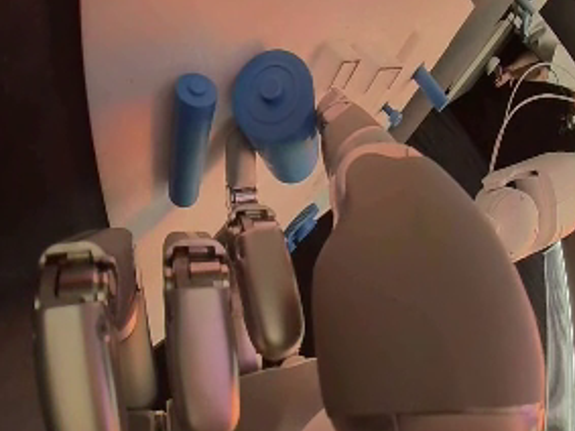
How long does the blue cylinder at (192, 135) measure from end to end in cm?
4.7 centimeters

